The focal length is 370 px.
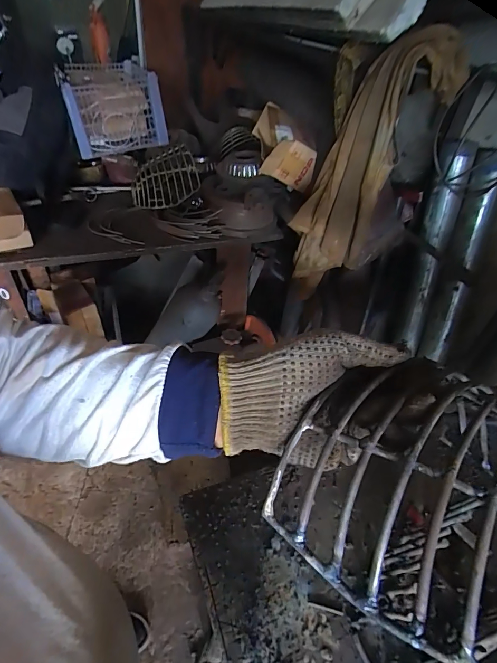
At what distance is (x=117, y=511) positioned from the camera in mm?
1198

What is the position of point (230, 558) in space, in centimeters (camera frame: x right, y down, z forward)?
(-1.7, 21.0, 34.2)

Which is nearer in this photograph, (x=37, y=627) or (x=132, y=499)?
(x=37, y=627)

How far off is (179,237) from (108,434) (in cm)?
80.7

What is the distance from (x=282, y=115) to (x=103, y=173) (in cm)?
64.1

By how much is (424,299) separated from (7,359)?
1063mm

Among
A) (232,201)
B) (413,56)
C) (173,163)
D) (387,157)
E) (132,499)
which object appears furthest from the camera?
(132,499)

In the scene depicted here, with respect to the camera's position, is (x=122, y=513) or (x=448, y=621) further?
(x=122, y=513)

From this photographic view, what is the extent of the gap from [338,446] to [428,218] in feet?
3.065

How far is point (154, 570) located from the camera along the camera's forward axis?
1095 millimetres

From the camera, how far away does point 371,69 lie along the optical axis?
26.40 inches

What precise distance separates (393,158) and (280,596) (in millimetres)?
736

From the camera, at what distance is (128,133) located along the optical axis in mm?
1189

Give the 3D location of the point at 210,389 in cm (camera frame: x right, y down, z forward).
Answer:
(-2.6, 4.0, 25.2)

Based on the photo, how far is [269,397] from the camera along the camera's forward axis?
0.244 metres

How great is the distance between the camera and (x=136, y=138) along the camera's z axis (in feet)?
3.968

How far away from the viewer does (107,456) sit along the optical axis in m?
0.270

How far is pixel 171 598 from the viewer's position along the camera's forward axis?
3.417 ft

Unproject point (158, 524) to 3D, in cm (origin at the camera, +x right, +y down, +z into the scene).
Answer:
(-29.2, 62.4, 119.3)

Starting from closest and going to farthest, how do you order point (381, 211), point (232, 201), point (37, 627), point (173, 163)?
point (37, 627) → point (381, 211) → point (232, 201) → point (173, 163)

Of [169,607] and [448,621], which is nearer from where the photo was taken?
[448,621]

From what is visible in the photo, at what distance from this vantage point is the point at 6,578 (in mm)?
211

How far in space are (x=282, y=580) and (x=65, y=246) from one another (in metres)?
0.853
